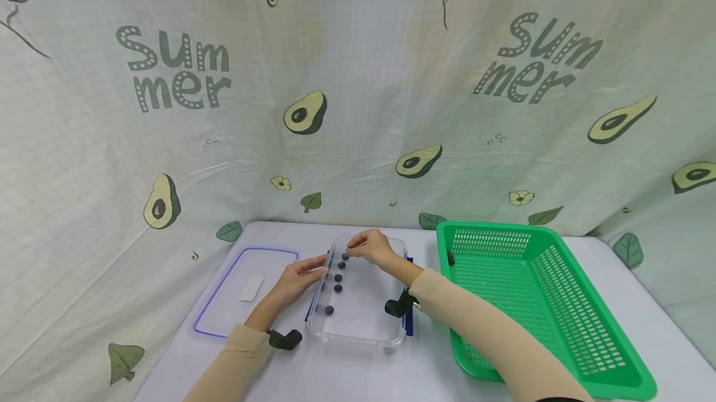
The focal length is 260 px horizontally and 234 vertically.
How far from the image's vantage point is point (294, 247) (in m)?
0.688

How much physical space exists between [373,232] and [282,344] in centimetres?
27.6

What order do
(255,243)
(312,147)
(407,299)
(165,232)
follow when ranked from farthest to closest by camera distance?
1. (255,243)
2. (312,147)
3. (165,232)
4. (407,299)

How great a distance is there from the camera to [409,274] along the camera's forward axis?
0.440m

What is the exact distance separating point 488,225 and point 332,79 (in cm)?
49.6

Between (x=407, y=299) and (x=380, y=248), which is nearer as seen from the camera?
(x=407, y=299)

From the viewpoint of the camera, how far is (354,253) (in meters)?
0.526

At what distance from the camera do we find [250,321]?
44.2 cm

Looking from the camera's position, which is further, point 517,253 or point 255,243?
point 255,243

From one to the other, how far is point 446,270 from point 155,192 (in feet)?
1.881

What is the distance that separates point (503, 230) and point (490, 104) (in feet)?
1.063

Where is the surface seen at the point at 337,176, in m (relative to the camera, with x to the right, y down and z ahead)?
(-0.049, -0.068, 0.631)

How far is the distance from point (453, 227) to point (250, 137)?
516mm

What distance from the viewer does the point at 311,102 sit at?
51.9 centimetres

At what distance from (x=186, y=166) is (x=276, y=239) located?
0.308 m

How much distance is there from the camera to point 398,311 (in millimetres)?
429

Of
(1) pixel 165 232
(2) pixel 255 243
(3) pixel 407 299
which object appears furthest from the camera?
(2) pixel 255 243

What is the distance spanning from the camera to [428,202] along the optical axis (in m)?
0.662

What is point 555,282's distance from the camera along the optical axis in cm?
53.4

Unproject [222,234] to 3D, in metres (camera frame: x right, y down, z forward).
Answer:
(-0.354, 0.097, 0.674)

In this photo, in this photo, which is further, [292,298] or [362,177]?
[362,177]

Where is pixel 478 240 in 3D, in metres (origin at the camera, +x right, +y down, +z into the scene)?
(0.298, 0.106, 0.625)

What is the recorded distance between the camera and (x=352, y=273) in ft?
2.070
